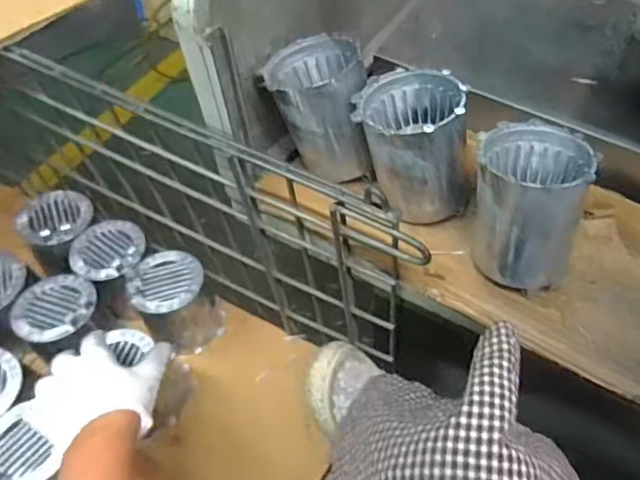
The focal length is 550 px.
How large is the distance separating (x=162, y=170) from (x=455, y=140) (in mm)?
304

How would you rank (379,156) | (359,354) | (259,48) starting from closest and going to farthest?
1. (379,156)
2. (259,48)
3. (359,354)

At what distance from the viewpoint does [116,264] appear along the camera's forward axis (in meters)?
0.72

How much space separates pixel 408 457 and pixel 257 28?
0.39 metres

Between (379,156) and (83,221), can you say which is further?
(83,221)

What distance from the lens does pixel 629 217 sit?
0.50 metres

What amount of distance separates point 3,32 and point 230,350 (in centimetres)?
43.4

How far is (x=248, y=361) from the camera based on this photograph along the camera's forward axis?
750mm

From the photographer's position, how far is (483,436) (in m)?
0.32

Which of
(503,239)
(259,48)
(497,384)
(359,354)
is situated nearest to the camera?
(497,384)

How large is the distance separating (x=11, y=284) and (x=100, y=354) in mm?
212

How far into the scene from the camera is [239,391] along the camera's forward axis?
73.2cm

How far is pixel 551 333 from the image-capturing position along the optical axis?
450 millimetres

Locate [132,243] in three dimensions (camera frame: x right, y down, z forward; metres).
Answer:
(-0.229, 0.003, 0.739)

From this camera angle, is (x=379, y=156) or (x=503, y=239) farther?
(x=379, y=156)

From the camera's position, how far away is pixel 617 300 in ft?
1.50

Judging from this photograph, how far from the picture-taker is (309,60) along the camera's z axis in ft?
1.81

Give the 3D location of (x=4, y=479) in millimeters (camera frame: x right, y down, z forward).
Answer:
(-302, 233, 606)

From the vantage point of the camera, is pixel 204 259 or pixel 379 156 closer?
pixel 379 156

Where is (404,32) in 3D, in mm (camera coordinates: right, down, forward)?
(97, -234, 605)

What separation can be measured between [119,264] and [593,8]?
65.0 centimetres

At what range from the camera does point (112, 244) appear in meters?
0.74

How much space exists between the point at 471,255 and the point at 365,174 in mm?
137
